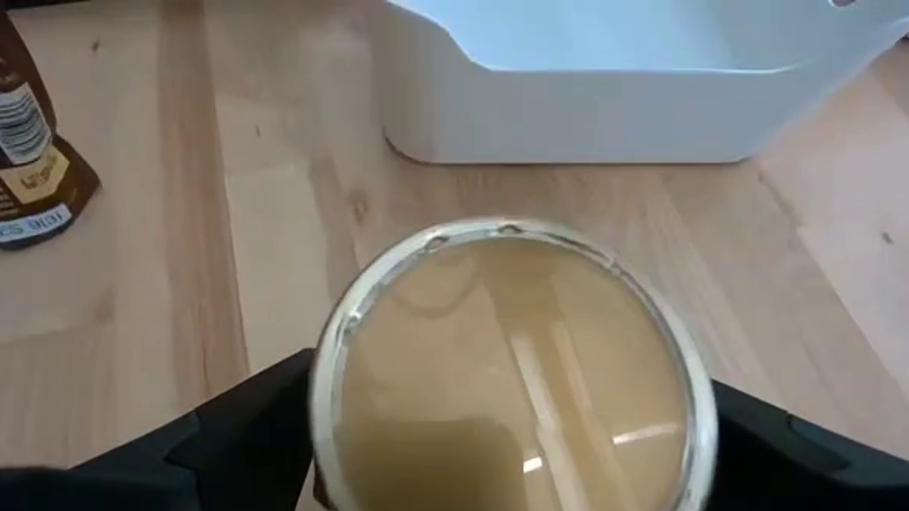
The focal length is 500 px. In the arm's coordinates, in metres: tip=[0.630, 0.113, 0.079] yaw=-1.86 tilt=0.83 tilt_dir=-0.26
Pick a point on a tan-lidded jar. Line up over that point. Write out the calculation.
Tan-lidded jar: pixel (516, 389)
Where the gripper would land: (475, 367)
Error right in the image: about 0.004 m
Error up in the image: about -0.013 m
Image right, in the arm's axes = (cos(yaw), sin(yaw)) = (cos(-1.86), sin(-1.86)) = (-0.285, -0.958)
Image up, in the arm's axes = (-sin(yaw), cos(yaw)) = (0.958, -0.285)
Move = error right * image right + error up * image up = 0.004 * (-0.285, -0.958) + (-0.013) * (0.958, -0.285) = (-0.014, 0.000) m
Goal = tip + move = (0.630, 0.113) + (-0.014, 0.000) = (0.616, 0.113) m
Length of the move = sqrt((-0.014)^2 + 0.000^2) = 0.014 m
Already lined up (within 0.02 m)? 0.014 < 0.02, so yes
